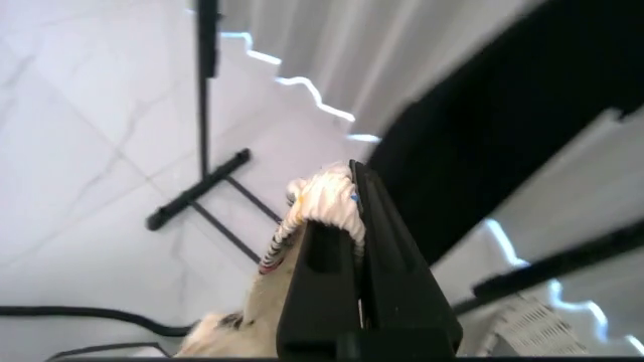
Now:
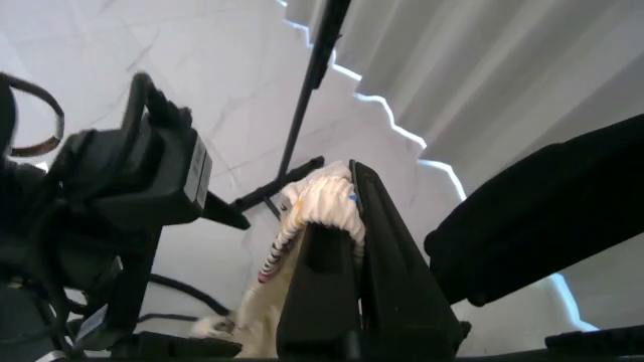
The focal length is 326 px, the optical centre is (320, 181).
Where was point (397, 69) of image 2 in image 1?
[313, 47]
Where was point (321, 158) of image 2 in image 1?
[246, 150]
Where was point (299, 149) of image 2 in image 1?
[219, 144]
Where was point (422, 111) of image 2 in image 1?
[344, 85]
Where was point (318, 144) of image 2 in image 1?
[242, 136]
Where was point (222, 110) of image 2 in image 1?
[131, 115]
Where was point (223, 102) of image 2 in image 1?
[131, 106]
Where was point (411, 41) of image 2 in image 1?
[319, 16]
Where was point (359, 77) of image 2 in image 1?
[278, 61]
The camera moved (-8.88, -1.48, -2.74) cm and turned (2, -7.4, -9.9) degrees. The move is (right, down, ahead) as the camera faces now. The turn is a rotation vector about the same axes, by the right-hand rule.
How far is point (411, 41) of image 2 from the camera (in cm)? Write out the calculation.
Same point in image 1: (319, 16)
Lens distortion: small
Corrected for the turn = (319, 16) rotated by (-2, 7.4, 9.9) degrees = (388, 34)
Disparity in x = 388 - 411 = -23 px
Pixels from centre = 388 - 320 = 68 px
Depth = (focal length × move right - pixels from centre × move ahead) / disparity = (326 × (-8.88) - 68 × (-2.74)) / (-23) = (-2894.88 - (-186.32)) / (-23) = -2708.56 / (-23) = 117.8 cm
